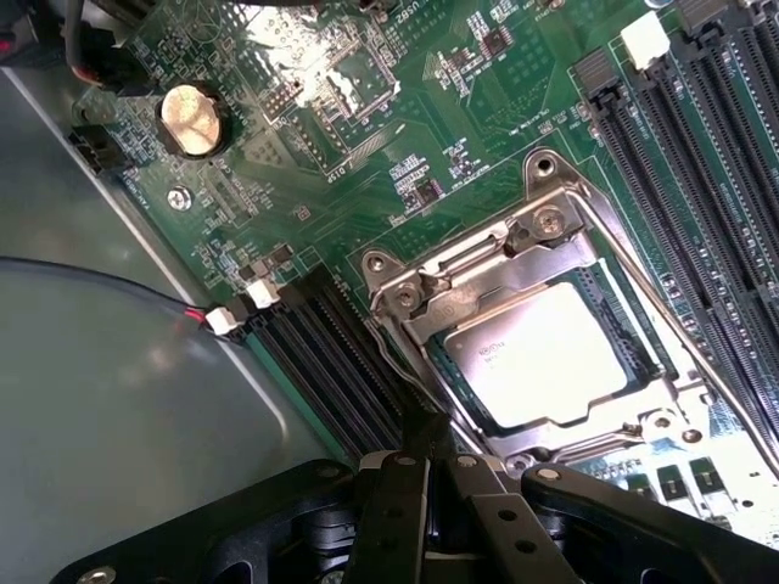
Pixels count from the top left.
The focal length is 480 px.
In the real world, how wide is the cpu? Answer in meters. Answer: 0.043 m wide.
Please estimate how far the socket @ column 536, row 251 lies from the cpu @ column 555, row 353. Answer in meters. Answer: The distance is about 0.032 m.
